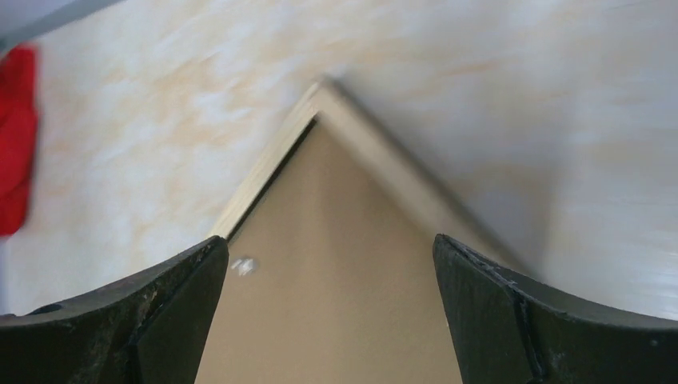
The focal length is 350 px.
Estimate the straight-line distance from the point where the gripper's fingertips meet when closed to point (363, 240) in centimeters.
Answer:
5.2

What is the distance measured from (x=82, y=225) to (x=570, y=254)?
440 millimetres

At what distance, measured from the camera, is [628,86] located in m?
0.134

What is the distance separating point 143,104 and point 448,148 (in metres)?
0.268

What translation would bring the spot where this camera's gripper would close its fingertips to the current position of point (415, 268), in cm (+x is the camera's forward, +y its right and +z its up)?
(3.3, 4.4, -1.9)

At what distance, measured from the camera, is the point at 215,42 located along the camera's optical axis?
9.90 inches

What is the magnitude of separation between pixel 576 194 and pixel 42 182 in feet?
1.779

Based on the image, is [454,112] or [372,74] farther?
[372,74]

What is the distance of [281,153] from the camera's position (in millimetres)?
222

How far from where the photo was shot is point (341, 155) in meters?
0.201

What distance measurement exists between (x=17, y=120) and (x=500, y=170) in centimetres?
53.1

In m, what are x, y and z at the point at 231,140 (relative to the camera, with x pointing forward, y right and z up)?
(0.248, -0.077, 0.039)

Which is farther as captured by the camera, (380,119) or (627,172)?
(380,119)

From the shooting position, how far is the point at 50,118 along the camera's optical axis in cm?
40.0

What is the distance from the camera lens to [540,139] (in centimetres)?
15.0

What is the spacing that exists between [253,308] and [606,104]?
0.230 meters

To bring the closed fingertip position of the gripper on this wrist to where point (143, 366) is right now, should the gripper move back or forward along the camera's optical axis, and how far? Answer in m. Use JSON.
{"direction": "back", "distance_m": 0.065}

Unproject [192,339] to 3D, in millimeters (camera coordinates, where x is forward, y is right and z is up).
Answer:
(112, -48, -47)

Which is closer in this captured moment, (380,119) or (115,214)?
(380,119)

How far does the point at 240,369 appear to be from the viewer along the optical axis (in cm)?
25.3

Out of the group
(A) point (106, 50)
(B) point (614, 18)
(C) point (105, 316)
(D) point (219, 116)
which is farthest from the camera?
(A) point (106, 50)

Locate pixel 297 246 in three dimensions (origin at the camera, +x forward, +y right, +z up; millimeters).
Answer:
(221, -27, -33)

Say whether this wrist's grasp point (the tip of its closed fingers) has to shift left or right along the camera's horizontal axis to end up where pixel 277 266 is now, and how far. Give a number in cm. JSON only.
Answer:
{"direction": "left", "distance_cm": 3.7}

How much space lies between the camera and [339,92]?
0.200 metres

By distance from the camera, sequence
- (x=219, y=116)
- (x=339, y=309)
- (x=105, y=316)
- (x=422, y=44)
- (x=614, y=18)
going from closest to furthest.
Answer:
(x=105, y=316)
(x=614, y=18)
(x=422, y=44)
(x=339, y=309)
(x=219, y=116)

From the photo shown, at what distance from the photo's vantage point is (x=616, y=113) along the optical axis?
13.6 centimetres
